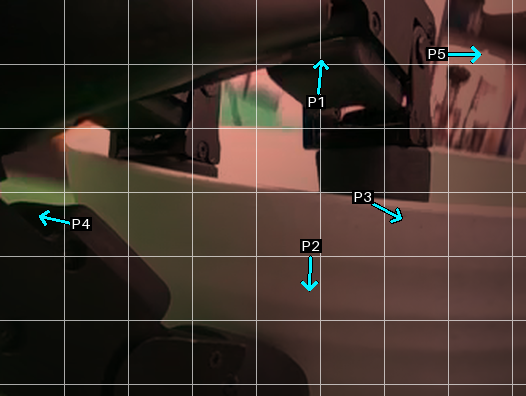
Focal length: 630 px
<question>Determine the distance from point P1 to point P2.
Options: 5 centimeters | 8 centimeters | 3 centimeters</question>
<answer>5 centimeters</answer>
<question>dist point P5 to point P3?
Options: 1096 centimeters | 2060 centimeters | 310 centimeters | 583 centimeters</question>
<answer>583 centimeters</answer>
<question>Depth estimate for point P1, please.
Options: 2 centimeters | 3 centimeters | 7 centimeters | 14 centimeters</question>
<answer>14 centimeters</answer>
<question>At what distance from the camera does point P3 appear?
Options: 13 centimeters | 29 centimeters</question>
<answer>13 centimeters</answer>
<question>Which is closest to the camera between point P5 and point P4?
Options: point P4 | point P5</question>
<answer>point P4</answer>
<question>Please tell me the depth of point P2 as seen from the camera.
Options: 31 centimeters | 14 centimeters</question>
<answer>14 centimeters</answer>
